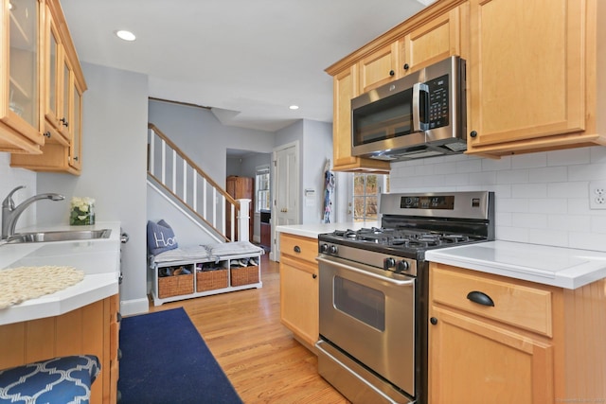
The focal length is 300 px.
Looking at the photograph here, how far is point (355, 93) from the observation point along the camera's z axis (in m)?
2.22

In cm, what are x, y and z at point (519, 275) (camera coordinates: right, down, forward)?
(76, 26, 107)

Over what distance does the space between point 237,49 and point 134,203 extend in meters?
1.81

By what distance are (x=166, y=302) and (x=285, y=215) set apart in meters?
2.48

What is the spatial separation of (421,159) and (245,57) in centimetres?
181

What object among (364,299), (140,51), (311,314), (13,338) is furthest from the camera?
(140,51)

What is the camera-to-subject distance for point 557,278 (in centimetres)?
98

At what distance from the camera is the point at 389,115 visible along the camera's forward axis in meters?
1.89

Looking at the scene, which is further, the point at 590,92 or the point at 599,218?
the point at 599,218

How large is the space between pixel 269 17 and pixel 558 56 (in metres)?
1.74

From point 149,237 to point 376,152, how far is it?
2800 millimetres

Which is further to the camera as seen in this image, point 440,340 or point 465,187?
point 465,187

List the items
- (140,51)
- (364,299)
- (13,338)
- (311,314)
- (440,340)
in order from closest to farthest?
(13,338) < (440,340) < (364,299) < (311,314) < (140,51)

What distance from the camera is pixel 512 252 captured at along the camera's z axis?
1.37m

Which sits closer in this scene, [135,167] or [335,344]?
[335,344]

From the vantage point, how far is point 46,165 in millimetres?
2221

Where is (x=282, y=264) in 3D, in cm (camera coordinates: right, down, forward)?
(-17, 52, 253)

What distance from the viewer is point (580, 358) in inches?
43.2

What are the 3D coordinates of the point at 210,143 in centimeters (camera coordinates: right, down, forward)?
(-158, -101, 522)

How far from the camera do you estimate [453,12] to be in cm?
160

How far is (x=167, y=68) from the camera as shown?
301cm

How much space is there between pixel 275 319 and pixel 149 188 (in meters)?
2.33

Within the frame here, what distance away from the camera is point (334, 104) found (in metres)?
2.45
